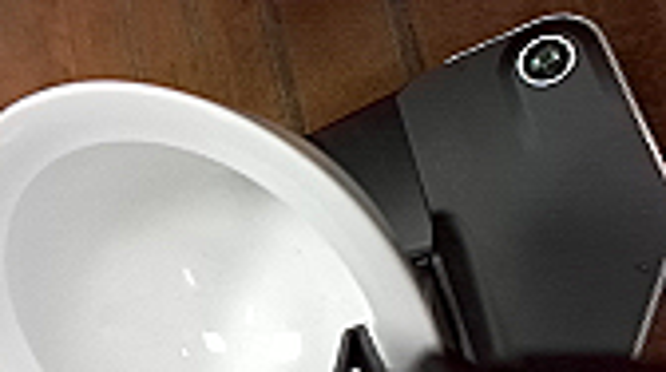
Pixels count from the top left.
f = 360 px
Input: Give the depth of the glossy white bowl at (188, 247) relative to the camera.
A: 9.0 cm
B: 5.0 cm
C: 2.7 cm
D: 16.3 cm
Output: D: 16.3 cm
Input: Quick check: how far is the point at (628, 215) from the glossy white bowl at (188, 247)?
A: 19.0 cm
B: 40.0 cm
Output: B: 40.0 cm
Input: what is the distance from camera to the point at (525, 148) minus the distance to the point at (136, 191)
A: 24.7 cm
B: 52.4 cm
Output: A: 24.7 cm
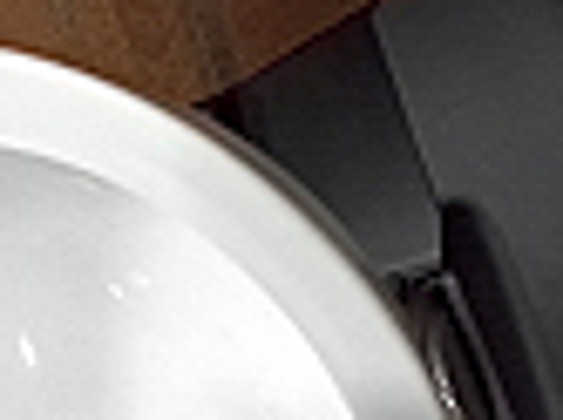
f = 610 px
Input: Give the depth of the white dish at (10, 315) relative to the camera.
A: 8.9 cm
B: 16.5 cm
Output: B: 16.5 cm
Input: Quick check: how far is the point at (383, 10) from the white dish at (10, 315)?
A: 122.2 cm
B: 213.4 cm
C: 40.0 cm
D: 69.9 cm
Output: C: 40.0 cm
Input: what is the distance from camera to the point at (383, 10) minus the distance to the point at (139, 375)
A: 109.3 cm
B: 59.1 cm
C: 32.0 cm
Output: C: 32.0 cm
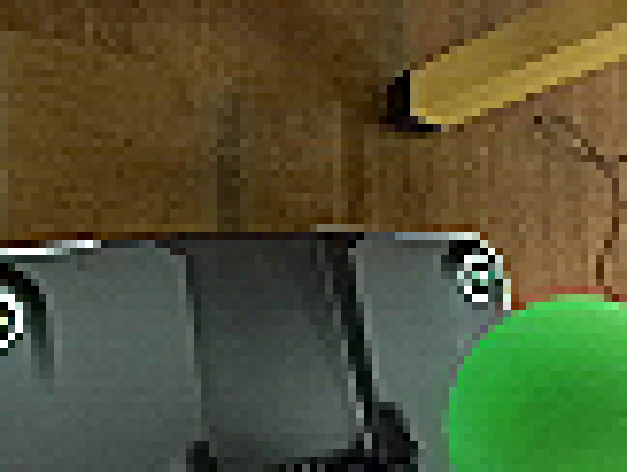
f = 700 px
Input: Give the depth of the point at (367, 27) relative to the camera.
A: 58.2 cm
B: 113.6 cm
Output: B: 113.6 cm
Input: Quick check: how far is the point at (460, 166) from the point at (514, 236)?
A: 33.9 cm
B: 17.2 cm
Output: B: 17.2 cm
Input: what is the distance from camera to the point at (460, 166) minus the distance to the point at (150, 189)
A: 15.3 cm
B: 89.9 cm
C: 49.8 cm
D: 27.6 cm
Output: D: 27.6 cm
